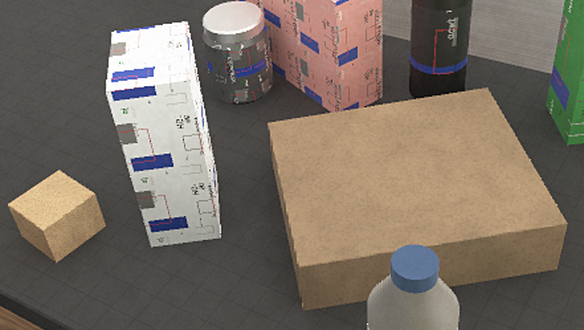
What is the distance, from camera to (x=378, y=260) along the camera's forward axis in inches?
24.82

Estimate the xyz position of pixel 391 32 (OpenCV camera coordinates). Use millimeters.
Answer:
(154, -206, 1237)

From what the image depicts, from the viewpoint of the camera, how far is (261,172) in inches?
31.36

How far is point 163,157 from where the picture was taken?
660mm

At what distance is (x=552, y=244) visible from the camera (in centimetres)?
65.0

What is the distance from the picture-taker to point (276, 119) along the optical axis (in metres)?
0.861

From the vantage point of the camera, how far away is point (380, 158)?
71.3 cm

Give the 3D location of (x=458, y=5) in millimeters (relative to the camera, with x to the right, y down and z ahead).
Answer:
(163, -155, 781)

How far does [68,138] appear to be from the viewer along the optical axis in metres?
0.866

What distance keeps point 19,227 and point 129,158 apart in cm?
16.5

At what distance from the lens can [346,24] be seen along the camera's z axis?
0.783 m

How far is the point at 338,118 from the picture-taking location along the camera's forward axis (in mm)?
762

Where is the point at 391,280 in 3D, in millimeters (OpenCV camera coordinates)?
(65, 75, 509)
